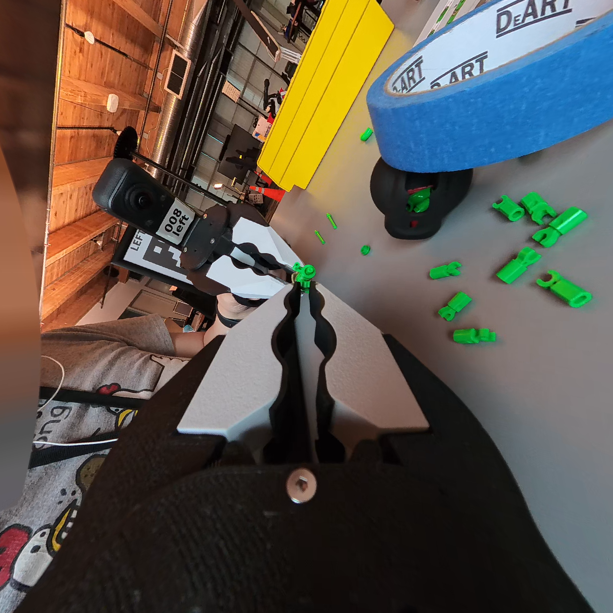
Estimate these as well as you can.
How much distance separates the camera from the spot at pixel (545, 103)?
Answer:
Around 0.074 m.
In terms of distance to the camera, which is greater: the spot at pixel (126, 129) or the spot at pixel (307, 283)?
Answer:
That would be the spot at pixel (126, 129).
Given the spot at pixel (569, 382) and the spot at pixel (195, 230), return the one farther from the camera.
Answer:
The spot at pixel (195, 230) is more distant.
distance camera the spot at pixel (602, 105)
Answer:
It's about 0.074 m away.
At what distance from the camera does the spot at pixel (315, 152) appear?
Answer:
The spot at pixel (315, 152) sits about 0.468 m away.
